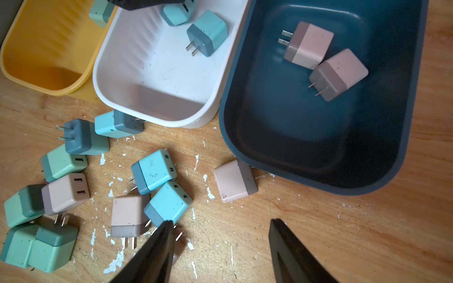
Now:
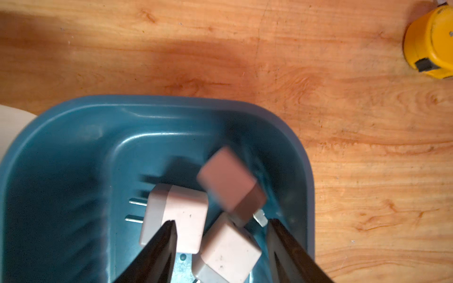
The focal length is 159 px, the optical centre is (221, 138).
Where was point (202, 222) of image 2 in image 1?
[329, 41]
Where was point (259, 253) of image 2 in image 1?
[366, 70]
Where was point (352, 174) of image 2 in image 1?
out of view
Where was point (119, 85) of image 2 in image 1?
out of view
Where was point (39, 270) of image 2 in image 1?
[253, 24]
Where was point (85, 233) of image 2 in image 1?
[255, 42]
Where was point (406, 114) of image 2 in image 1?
out of view
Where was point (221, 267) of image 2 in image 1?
[338, 68]
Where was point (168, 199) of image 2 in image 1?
[311, 24]
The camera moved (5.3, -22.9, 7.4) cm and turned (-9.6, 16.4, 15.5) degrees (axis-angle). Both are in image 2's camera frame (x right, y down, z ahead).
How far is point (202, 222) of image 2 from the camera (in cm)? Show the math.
In image 1: (329, 41)
Lens distortion: small, but non-square pixels can throw off triangulation
Depth by eye: about 12.3 cm
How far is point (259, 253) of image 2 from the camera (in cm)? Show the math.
In image 1: (366, 70)
Lens distortion: small, but non-square pixels can throw off triangulation
Depth by eye: about 12.9 cm
